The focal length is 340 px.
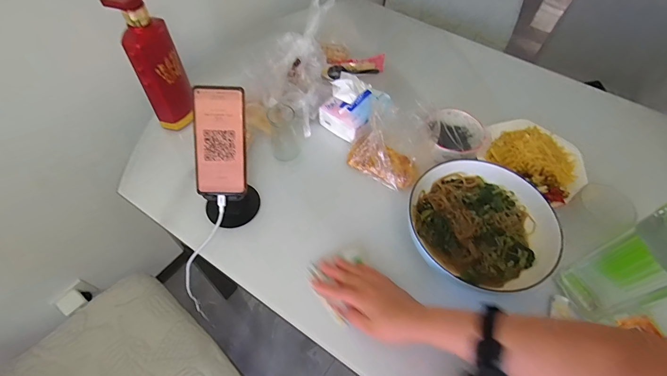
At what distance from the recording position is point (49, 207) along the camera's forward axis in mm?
947

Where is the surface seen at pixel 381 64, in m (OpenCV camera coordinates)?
(0.115, -0.292, 0.800)

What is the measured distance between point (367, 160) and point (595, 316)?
1.422 ft

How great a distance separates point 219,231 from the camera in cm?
58.6

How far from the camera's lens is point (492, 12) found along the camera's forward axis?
111.7 centimetres

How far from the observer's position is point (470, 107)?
0.836m

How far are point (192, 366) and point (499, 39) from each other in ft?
4.267

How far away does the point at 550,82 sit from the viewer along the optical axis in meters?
0.904

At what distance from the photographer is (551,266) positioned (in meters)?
0.503

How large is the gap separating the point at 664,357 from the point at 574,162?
461 mm

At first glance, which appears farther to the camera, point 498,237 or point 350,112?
point 350,112

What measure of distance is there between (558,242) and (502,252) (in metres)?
0.081

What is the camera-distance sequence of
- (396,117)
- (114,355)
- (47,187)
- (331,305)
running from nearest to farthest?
(331,305), (396,117), (114,355), (47,187)

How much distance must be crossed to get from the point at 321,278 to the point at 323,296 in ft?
0.092

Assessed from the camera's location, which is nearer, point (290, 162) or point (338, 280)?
point (338, 280)

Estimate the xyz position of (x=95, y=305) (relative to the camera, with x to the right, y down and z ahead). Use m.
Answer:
(-0.537, 0.265, 0.760)

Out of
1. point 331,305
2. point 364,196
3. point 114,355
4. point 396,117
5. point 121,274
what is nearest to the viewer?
point 331,305

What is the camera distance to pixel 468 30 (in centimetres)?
117.0

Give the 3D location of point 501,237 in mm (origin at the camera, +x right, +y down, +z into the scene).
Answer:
(269, 80, 540)

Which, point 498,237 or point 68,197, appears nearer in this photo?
point 498,237

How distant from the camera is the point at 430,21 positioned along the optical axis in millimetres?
1154

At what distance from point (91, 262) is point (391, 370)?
3.172 feet

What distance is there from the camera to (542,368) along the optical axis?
343 millimetres
